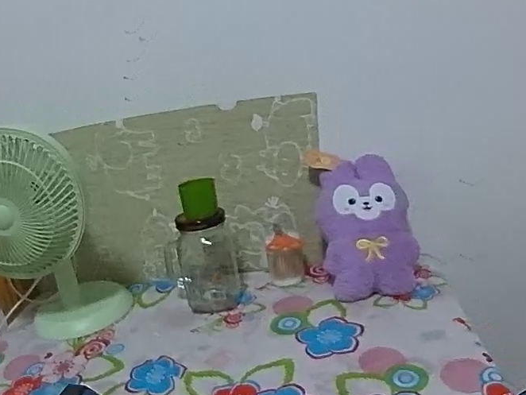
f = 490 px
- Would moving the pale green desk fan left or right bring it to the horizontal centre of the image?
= right
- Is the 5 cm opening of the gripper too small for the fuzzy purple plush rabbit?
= Yes
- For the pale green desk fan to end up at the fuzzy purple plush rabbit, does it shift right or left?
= right
